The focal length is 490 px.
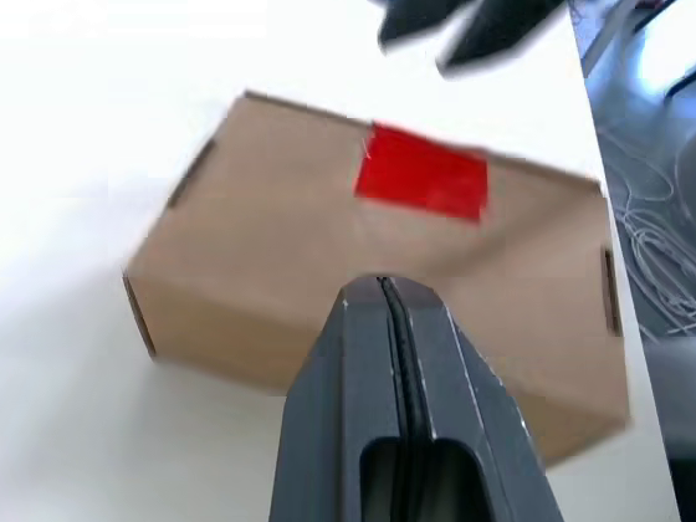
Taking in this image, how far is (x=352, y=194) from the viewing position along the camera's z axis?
0.169 metres

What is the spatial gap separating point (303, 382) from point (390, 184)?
0.387 feet

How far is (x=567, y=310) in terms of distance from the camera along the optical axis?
15.1 centimetres

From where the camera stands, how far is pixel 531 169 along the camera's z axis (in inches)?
7.29

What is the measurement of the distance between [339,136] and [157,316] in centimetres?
9.1

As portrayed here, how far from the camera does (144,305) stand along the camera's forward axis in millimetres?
155

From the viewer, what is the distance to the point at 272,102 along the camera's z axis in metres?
0.192

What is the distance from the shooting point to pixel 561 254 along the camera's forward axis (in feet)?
0.539

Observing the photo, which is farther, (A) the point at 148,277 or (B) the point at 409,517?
(A) the point at 148,277

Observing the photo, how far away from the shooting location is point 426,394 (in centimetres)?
6.0

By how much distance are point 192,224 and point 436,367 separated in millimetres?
111

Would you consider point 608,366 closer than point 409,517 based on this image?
No

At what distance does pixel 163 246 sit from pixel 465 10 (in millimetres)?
156

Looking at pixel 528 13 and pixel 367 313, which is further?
pixel 528 13

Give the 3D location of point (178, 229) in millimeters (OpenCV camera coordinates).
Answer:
(-53, -10, 152)

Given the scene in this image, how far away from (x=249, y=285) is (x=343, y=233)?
0.036 meters

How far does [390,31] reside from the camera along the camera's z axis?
0.703 ft

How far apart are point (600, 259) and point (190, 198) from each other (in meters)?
0.138

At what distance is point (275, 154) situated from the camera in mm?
176

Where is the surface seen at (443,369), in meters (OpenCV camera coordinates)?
(0.012, 0.014, 0.064)

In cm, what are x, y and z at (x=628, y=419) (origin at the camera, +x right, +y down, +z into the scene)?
(7.6, 4.3, 13.3)
